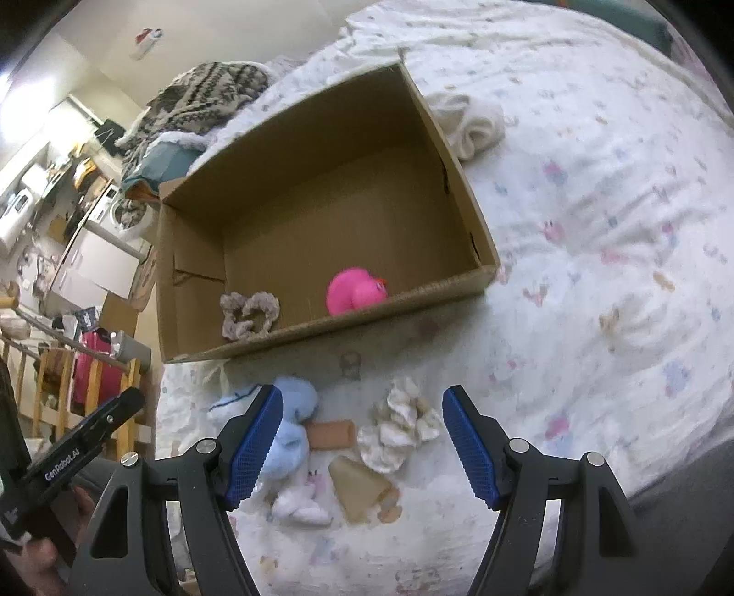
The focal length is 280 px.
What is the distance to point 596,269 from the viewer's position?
0.548 ft

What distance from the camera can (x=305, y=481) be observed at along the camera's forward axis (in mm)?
199

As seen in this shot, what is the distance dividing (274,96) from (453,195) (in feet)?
2.75

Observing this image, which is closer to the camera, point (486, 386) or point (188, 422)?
point (486, 386)

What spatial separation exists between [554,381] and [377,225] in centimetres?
19.9

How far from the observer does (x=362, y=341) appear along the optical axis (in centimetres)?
23.8

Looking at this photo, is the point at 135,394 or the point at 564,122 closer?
the point at 135,394

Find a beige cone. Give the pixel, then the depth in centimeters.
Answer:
[360,488], 17.3 centimeters

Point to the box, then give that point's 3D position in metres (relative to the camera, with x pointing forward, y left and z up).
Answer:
[458,282], at (0.142, -0.049, 0.019)

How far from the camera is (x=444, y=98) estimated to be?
244 mm

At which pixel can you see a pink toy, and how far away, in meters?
(355, 291), 0.219 meters

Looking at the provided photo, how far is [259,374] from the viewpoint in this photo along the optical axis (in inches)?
10.41

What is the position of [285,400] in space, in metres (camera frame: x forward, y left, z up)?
(0.196, 0.058, -0.060)

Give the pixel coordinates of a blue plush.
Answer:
(293, 426)

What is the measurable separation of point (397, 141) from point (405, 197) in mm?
68

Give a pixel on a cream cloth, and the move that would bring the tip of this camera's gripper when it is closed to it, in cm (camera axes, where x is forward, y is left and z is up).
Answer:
[399, 431], offset (3.9, -2.1, -3.5)

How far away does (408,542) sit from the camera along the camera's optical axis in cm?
13.7

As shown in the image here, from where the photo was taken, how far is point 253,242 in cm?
30.9

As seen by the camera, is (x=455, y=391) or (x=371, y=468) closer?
(x=455, y=391)

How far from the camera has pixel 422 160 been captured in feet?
0.80

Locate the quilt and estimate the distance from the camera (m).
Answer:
(596,229), 0.182 m

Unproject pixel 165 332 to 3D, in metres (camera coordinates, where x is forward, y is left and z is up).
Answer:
(0.223, 0.193, -0.013)

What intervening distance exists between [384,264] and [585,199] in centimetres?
21.0
